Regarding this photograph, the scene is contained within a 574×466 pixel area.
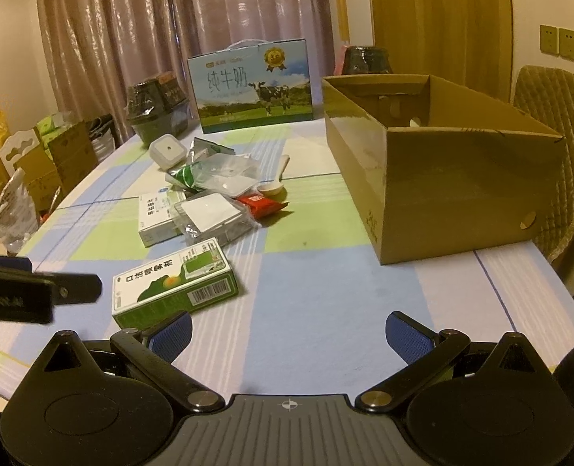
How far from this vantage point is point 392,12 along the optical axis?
0.61 meters

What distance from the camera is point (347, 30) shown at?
92.8cm

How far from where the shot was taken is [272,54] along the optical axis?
565 millimetres

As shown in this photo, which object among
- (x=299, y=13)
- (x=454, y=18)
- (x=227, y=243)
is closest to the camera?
(x=227, y=243)

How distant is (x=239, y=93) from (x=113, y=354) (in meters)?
0.66

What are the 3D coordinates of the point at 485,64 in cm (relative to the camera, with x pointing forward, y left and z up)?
(66.7, -62.8, 54.5)

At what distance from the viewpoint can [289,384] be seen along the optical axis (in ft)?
0.60

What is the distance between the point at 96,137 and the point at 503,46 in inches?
74.37

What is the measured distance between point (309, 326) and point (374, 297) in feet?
0.20

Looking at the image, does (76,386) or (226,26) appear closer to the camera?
(76,386)

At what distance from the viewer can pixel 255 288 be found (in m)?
0.27

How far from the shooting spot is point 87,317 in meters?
0.25

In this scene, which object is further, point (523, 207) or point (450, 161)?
point (523, 207)

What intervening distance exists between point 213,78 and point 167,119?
15.2 cm

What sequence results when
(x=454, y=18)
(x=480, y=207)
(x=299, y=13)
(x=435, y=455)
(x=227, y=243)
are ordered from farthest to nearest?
(x=299, y=13) > (x=454, y=18) > (x=227, y=243) > (x=480, y=207) > (x=435, y=455)

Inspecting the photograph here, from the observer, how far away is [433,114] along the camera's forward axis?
0.48 meters

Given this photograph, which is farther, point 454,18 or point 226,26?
point 226,26

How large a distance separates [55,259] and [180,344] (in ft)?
1.27

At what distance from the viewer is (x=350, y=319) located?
22.3 cm

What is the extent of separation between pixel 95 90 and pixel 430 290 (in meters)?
2.02

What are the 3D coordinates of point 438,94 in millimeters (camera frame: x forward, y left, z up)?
(438, -270, 251)

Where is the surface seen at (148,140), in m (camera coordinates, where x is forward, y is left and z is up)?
(0.656, 0.346, 0.234)

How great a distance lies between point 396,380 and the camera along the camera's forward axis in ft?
0.20
